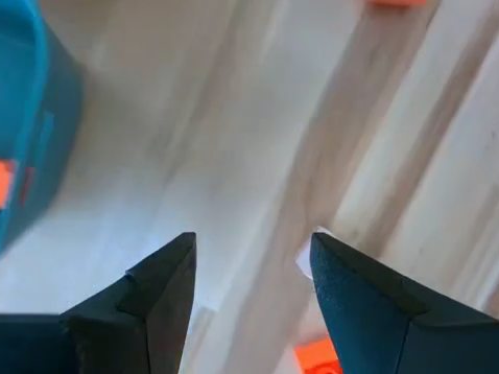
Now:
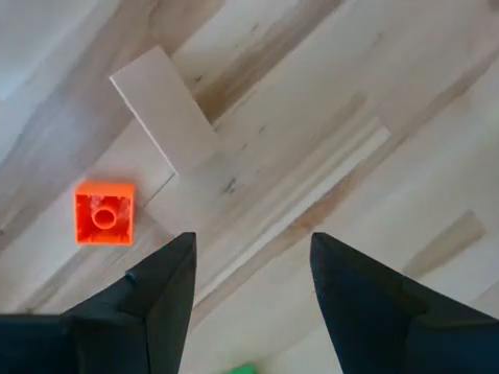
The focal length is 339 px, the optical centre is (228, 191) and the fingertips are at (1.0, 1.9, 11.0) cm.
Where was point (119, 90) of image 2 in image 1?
[301, 268]
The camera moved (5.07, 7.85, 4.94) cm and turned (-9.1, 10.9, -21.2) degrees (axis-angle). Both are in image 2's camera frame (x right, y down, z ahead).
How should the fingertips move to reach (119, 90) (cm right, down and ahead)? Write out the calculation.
Same point in image 1: (301, 268)
Lens distortion: small
Corrected for the turn = (301, 268) rotated by (9.1, -10.9, 21.2) degrees = (214, 222)
Disparity in y = 222 - 90 = 132 px
Pixels from centre = 222 - 191 = 31 px
Depth = (focal length · move down - pixels from centre · move ahead) / disparity = (339 · 7.85 - 31 · 4.94) / 132 = (2661.15 - 153.14) / 132 = 2508.01 / 132 = 19.0 cm
Right of the camera = (x - centre x) · depth / focal length = (119 - 228) · 19.0 / 339 = -6.1 cm
Down from the camera = (y - centre y) · depth / focal length = (90 - 191) · 19.0 / 339 = -5.7 cm
Offset = (right, down, depth) - fingertips = (-6.1, -5.7, 19.0) - (1.0, 1.9, 11.0) = (-7.1, -7.6, 8.0) cm
Between the fingers? no
